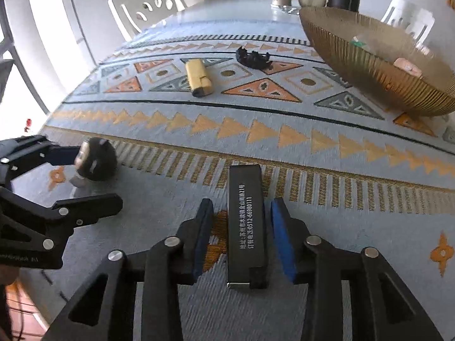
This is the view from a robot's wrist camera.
Input: Estimate the black bar at column 247, row 224's real width, not how big it looks in the image. Roughly is fine.
Output: Something like 2 cm.
